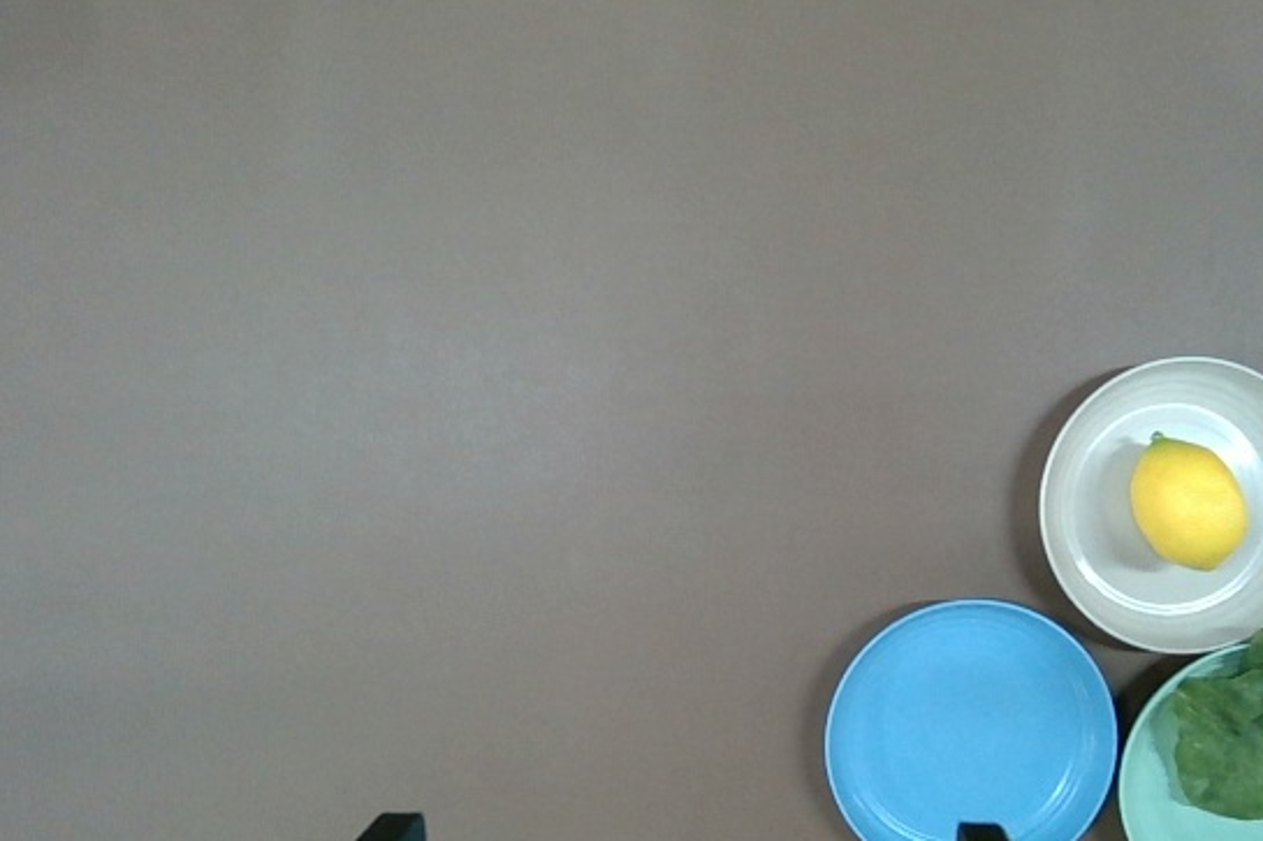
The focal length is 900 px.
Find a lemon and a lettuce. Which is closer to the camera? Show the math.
Lemon: pixel (1187, 494), depth ≈ 55.2 cm
Lettuce: pixel (1247, 724), depth ≈ 60.8 cm
Comparison: 55.2 < 60.8
Answer: lemon
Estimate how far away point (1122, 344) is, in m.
0.613
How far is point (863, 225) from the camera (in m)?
0.610
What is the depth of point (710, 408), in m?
0.619
